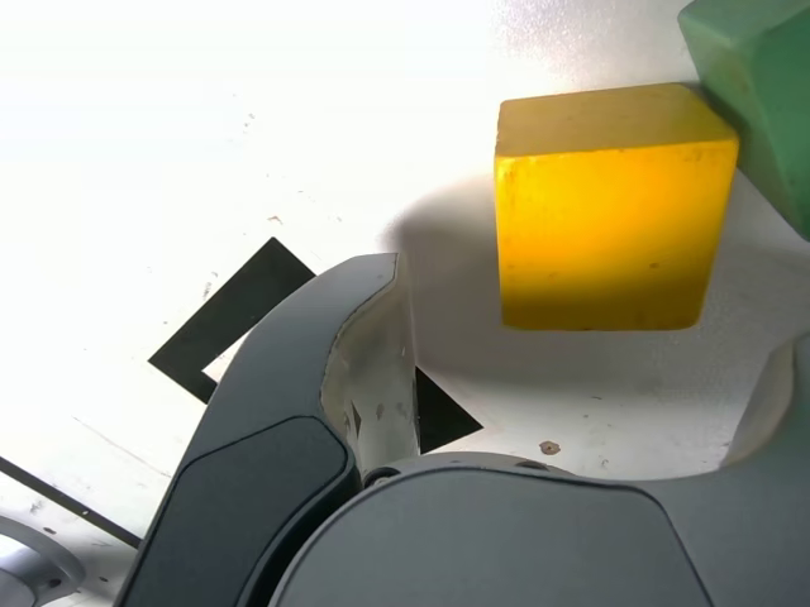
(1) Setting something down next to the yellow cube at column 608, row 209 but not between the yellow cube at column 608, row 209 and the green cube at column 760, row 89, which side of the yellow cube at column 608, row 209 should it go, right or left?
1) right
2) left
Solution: 2) left
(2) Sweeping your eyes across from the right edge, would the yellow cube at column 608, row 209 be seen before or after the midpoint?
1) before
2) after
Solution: 1) before
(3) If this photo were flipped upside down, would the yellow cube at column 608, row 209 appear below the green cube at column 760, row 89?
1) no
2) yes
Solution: 1) no
